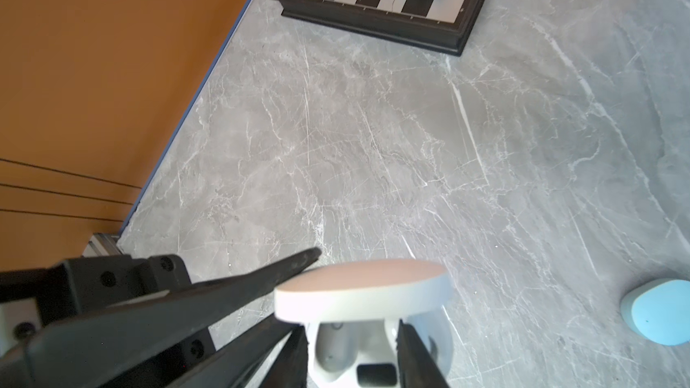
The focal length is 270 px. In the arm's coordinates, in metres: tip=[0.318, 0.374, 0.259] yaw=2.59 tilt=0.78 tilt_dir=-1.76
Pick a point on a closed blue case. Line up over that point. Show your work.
Closed blue case: at (670, 311)
Spot straight below the gripper: (362, 335)
Error right in the image ≈ 0.202 m
Error up in the image ≈ -0.010 m (as if seen from straight overhead; perspective puts the point's pixel above the landing spot)
Image right, in the arm's axes = (cos(yaw), sin(yaw)) = (cos(2.59), sin(2.59)) = (-0.852, 0.524)
Image up, in the arm's axes = (-sin(yaw), cos(yaw)) = (-0.524, -0.852)
Move = error right · image right + error up · image up = 0.202 · (-0.852, 0.524) + (-0.010) · (-0.524, -0.852) = (-0.167, 0.114) m
New position = tip + move = (0.318, 0.374) + (-0.167, 0.114) = (0.151, 0.488) m
Length of the move = √((-0.167)² + 0.114²) = 0.202 m
Lined up before moving (within 0.02 m)? 0.202 ≥ 0.02, so no
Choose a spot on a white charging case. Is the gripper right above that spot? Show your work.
White charging case: at (378, 362)
Spot straight below the gripper: (362, 335)
Error right in the image ≈ 0.005 m
Error up in the image ≈ -0.009 m
Image right, in the arm's axes = (cos(yaw), sin(yaw)) = (cos(2.59), sin(2.59)) = (-0.852, 0.524)
Image up, in the arm's axes = (-sin(yaw), cos(yaw)) = (-0.524, -0.852)
Move = error right · image right + error up · image up = 0.005 · (-0.852, 0.524) + (-0.009) · (-0.524, -0.852) = (0.000, 0.010) m
New position = tip + move = (0.318, 0.374) + (0.000, 0.010) = (0.318, 0.384) m
Length of the move = √(0.000² + 0.010²) = 0.010 m
Lined up (within 0.02 m)? 0.010 < 0.02, so yes
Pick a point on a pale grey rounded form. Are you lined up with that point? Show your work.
Pale grey rounded form: at (331, 348)
Spot straight below the gripper: (362, 335)
Error right in the image ≈ -0.011 m
Error up in the image ≈ -0.005 m
Image right, in the arm's axes = (cos(yaw), sin(yaw)) = (cos(2.59), sin(2.59)) = (-0.852, 0.524)
Image up, in the arm's axes = (-sin(yaw), cos(yaw)) = (-0.524, -0.852)
Move = error right · image right + error up · image up = -0.011 · (-0.852, 0.524) + (-0.005) · (-0.524, -0.852) = (0.012, -0.002) m
New position = tip + move = (0.318, 0.374) + (0.012, -0.002) = (0.330, 0.372) m
Length of the move = √(0.012² + (-0.002)²) = 0.012 m
Lined up (within 0.02 m)? 0.012 < 0.02, so yes
